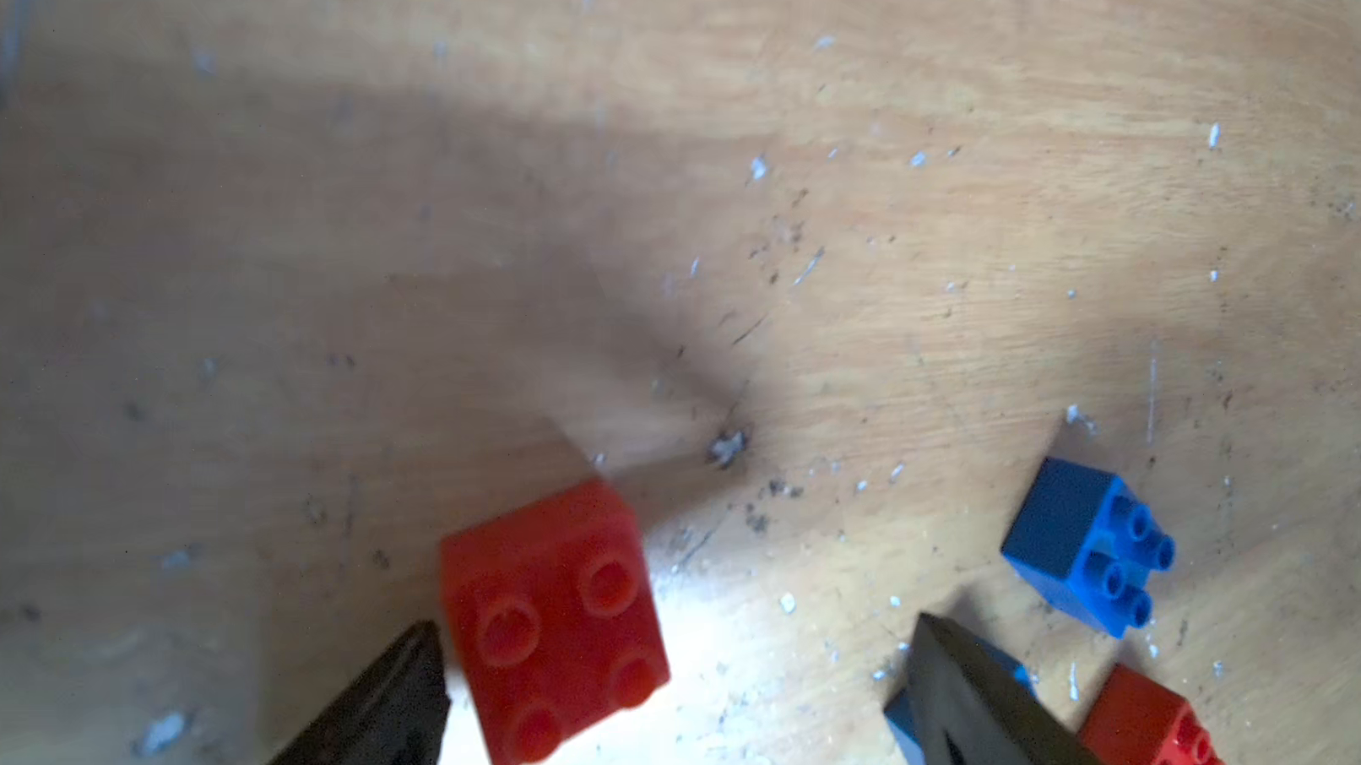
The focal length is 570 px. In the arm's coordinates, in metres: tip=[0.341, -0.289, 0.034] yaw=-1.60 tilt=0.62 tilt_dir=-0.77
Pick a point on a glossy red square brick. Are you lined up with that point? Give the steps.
Glossy red square brick: pixel (555, 625)
Spot straight below the gripper: (668, 646)
Gap right in the picture ≈ -0.019 m
Gap up in the picture ≈ 0.007 m
Picture right, in the arm's axes = (cos(yaw), sin(yaw)) = (cos(-1.60), sin(-1.60)) = (-0.029, -1.000)
Picture up, in the arm's axes = (-sin(yaw), cos(yaw)) = (1.000, -0.029)
Move = gap right × picture right + gap up × picture up = -0.019 × (-0.029, -1.000) + 0.007 × (1.000, -0.029) = (0.008, 0.019) m
New position = tip + move = (0.341, -0.289) + (0.008, 0.019) = (0.349, -0.270) m
Length of the move = √(0.008² + 0.019²) = 0.021 m
Lined up (within 0.02 m)? 0.021 ≥ 0.02, so no
